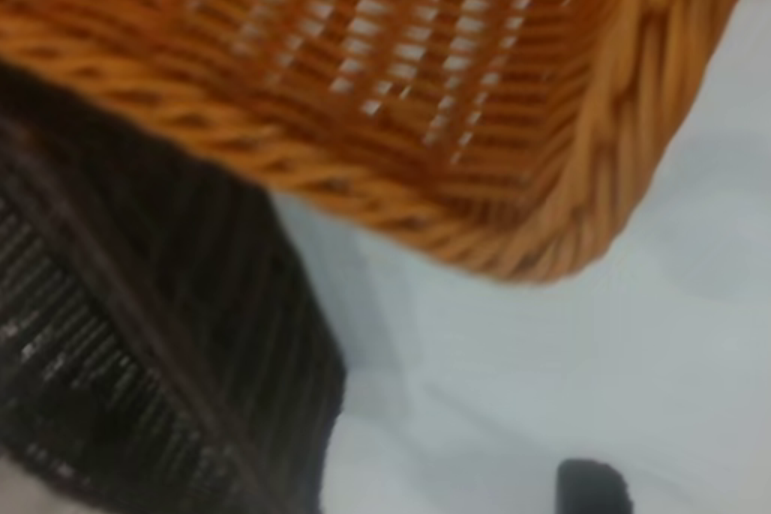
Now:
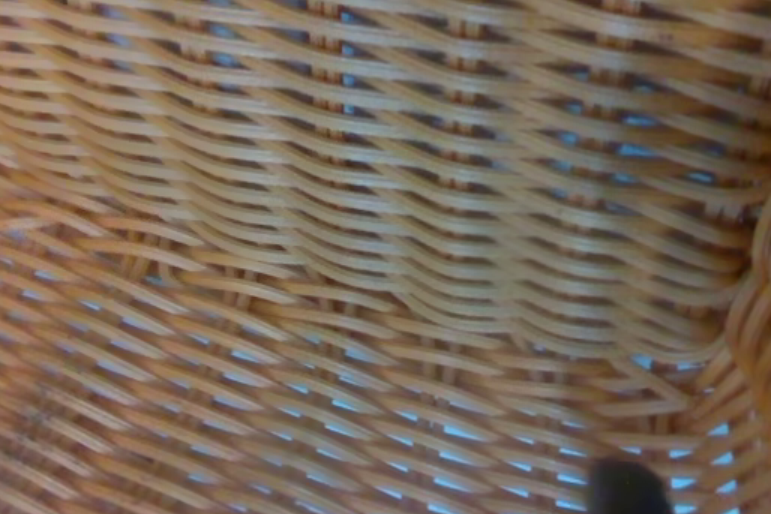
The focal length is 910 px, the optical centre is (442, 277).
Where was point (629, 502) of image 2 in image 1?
on the gripper
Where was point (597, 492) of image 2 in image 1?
on the gripper
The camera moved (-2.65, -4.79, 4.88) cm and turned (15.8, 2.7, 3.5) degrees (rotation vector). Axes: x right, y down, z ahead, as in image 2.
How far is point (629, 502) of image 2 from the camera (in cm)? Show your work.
Same point in image 1: it moves with the camera, so can't triangulate
Depth ≈ 10.9 cm
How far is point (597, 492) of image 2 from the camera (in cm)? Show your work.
Same point in image 1: it moves with the camera, so can't triangulate
Depth ≈ 11.5 cm
